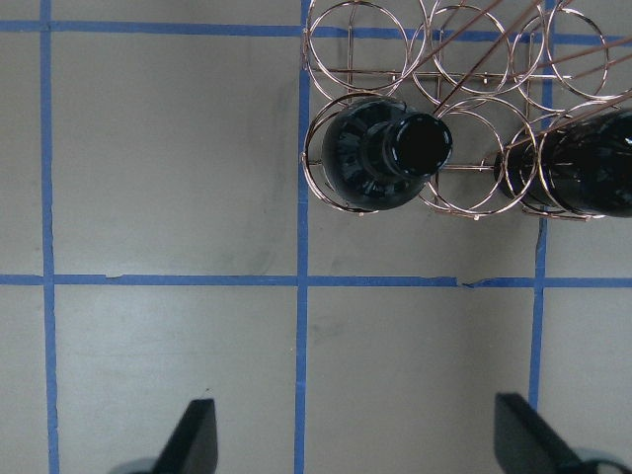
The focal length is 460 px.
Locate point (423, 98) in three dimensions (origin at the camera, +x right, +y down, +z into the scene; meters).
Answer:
(0.101, -0.134, 0.442)

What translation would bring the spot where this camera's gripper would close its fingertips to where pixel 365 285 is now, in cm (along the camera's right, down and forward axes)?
(3.6, -0.9, 29.5)

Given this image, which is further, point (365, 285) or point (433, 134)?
point (365, 285)

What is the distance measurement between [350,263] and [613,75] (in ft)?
1.045

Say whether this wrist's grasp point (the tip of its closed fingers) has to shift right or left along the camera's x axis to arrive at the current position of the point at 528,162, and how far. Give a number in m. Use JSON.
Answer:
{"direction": "right", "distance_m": 0.159}

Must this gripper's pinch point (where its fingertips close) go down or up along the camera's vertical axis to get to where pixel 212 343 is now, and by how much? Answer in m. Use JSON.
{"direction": "down", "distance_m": 0.047}

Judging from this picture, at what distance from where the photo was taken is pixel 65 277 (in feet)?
1.454

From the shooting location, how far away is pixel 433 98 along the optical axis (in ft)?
1.379

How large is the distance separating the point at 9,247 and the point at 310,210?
291mm

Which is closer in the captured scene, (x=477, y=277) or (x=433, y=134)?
(x=433, y=134)

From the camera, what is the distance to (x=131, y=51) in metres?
0.430

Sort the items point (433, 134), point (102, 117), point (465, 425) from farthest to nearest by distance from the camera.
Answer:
point (465, 425) > point (102, 117) > point (433, 134)

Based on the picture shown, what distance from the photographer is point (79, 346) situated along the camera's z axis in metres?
0.449

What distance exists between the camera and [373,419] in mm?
466

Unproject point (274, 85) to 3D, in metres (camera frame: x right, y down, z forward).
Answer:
(-0.042, -0.145, 0.438)

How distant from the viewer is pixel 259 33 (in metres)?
0.433

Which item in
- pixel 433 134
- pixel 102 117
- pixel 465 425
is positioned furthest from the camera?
pixel 465 425

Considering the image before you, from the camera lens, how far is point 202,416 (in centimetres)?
13.1

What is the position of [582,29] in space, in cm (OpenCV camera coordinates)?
(25.7, -20.3, 44.4)

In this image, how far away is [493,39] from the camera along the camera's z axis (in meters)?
0.442

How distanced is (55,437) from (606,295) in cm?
57.2

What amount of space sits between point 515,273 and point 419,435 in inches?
7.58

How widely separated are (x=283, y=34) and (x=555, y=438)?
41.1cm

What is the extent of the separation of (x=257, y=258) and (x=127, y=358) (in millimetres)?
162

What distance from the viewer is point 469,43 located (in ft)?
1.449

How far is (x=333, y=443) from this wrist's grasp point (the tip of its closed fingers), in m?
0.342
